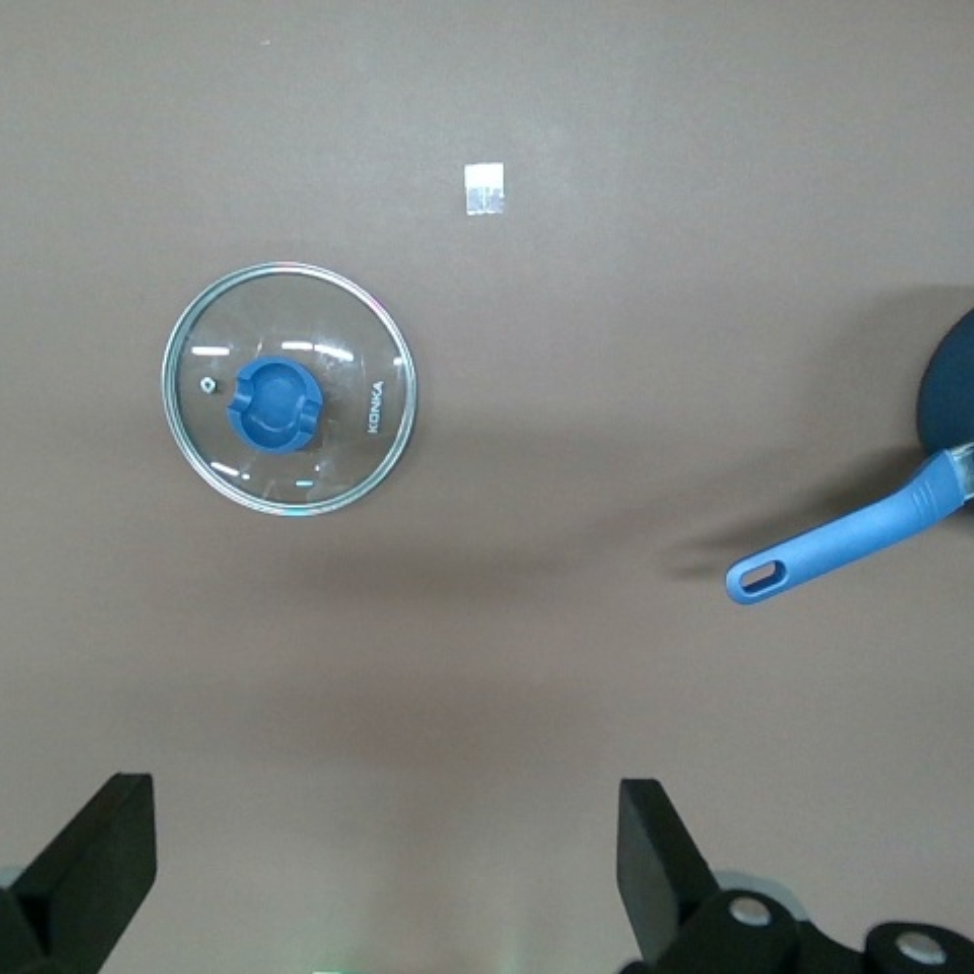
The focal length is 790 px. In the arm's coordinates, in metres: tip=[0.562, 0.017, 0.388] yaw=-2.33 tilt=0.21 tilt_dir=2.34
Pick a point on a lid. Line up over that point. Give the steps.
Lid: pixel (287, 364)
Going straight down, the gripper lands at: (430, 417)
Offset right in the picture ≈ -0.086 m
Offset up in the picture ≈ 0.045 m
Picture right, in the arm's axes = (cos(yaw), sin(yaw)) = (cos(-2.33), sin(-2.33)) = (-0.688, -0.725)
Picture up, in the arm's axes = (-sin(yaw), cos(yaw)) = (0.725, -0.688)
Move = offset right × picture right + offset up × picture up = -0.086 × (-0.688, -0.725) + 0.045 × (0.725, -0.688) = (0.092, 0.031) m
Target = tip + move = (0.562, 0.017) + (0.092, 0.031) = (0.654, 0.048) m
Length of the move = √(0.092² + 0.031²) = 0.097 m
Lined up before the move (within 0.02 m)? 0.097 ≥ 0.02, so no
